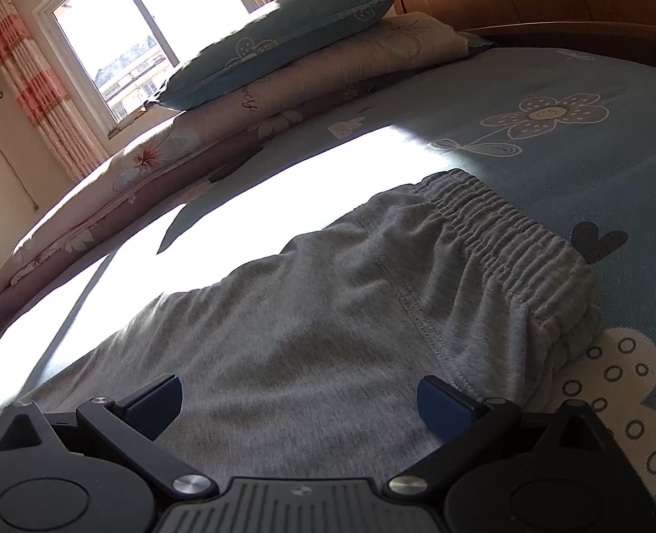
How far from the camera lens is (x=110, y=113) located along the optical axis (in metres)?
2.257

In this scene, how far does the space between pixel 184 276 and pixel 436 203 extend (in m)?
0.307

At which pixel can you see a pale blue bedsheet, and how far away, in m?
(560, 163), 0.253 m

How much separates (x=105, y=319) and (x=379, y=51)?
0.841 m

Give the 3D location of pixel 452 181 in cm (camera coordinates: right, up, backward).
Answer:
(8.1, 5.6, -22.4)

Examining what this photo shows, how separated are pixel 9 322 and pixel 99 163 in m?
1.580

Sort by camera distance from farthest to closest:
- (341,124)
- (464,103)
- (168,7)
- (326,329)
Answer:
(168,7) > (341,124) > (464,103) > (326,329)

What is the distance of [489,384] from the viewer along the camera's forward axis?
0.115 meters

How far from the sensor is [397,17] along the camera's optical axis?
851mm

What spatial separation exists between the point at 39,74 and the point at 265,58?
91.67 inches

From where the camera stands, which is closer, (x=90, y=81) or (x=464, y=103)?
(x=464, y=103)

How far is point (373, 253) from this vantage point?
22.4 cm

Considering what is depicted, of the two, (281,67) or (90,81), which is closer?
(281,67)

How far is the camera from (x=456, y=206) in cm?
20.4

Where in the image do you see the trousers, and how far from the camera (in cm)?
[314, 310], 21.8 cm

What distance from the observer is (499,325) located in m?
0.134

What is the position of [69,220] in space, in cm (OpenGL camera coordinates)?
(-84.0, 16.9, -97.9)

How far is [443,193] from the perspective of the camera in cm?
22.1

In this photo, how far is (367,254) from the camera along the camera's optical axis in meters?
0.229
